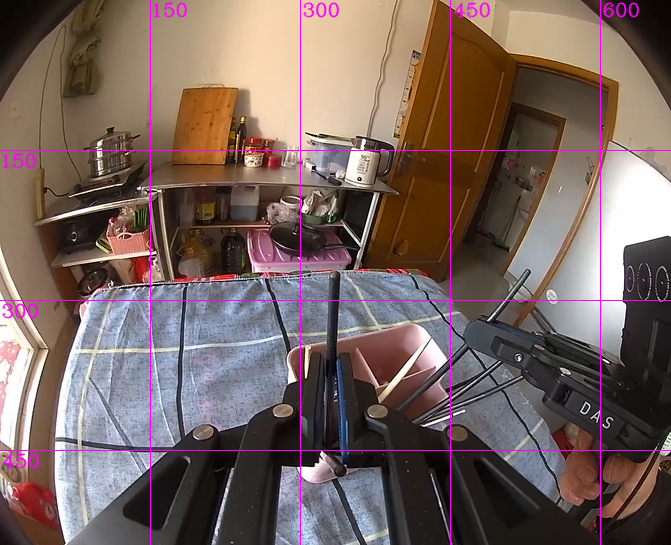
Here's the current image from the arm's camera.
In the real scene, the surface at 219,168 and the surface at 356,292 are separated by 104 cm, point to point.
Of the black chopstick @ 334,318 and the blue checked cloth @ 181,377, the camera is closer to the black chopstick.
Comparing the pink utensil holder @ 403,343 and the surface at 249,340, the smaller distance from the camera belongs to the pink utensil holder @ 403,343.
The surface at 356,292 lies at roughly 51 cm from the camera.
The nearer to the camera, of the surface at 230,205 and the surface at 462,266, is the surface at 230,205.
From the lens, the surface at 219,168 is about 109 cm away.
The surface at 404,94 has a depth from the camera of 125 cm.
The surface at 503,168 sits 256 cm from the camera.
